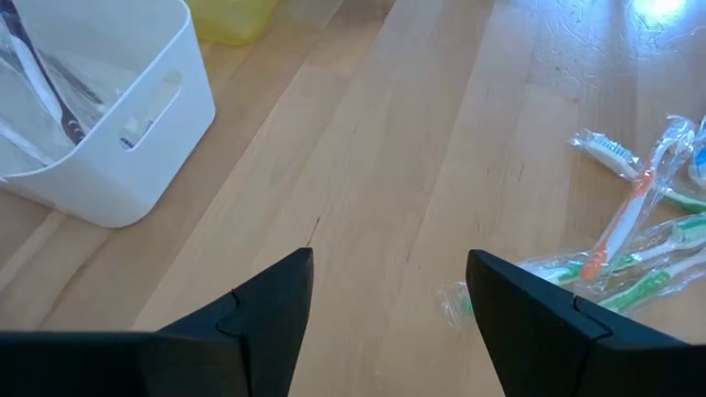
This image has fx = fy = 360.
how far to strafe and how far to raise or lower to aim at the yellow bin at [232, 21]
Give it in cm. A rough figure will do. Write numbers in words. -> Left by twelve centimetres, then up by ten centimetres
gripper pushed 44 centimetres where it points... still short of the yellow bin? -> No
